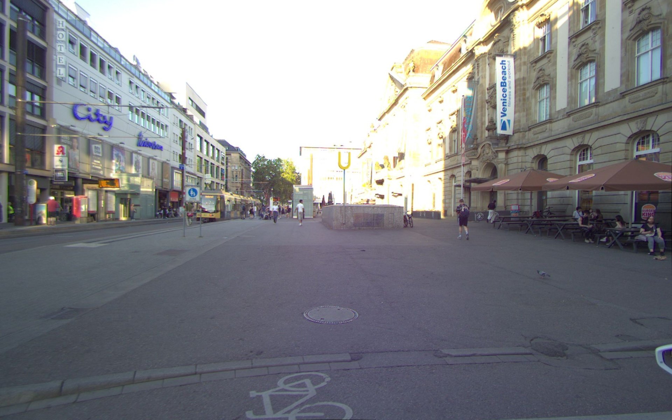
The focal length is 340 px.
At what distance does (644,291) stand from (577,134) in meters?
18.6

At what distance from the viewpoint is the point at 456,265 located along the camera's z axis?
342 inches

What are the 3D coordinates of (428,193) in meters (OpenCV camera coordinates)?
(12.44, -2.50, 47.89)

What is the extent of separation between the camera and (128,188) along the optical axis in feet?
111

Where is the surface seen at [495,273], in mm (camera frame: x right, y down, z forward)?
(3506, 1302, 7687)

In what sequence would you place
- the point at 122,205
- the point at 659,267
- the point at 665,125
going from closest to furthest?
the point at 659,267 < the point at 665,125 < the point at 122,205

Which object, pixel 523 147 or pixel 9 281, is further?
pixel 523 147

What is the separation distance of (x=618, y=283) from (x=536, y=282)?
173 cm

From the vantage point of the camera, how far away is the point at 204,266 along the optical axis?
787 centimetres

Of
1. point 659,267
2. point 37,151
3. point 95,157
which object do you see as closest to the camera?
point 659,267

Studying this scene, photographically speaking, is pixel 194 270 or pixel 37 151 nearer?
pixel 194 270

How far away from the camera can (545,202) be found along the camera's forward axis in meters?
24.3

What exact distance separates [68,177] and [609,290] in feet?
147

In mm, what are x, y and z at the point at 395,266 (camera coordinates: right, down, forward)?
(1363, 1251, 8240)

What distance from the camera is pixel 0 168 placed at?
85.6 feet

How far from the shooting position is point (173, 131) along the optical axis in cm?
6159

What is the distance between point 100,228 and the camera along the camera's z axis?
21840 mm

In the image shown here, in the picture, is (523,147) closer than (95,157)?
Yes

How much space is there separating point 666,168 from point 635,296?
35.1 feet

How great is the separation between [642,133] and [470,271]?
56.5 feet

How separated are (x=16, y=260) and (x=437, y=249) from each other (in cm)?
1117

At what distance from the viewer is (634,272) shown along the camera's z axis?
331 inches

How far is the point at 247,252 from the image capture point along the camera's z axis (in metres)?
9.95
